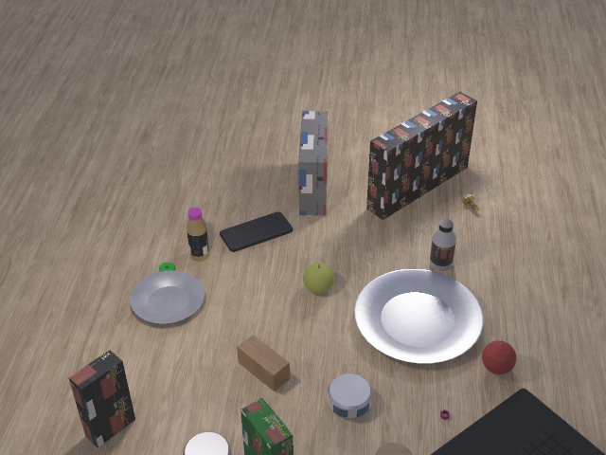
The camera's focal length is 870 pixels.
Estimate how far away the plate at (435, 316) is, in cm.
180.2
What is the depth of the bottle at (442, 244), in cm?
185.3
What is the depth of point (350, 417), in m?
1.635
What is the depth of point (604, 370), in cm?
172.3
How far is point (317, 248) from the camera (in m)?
1.992
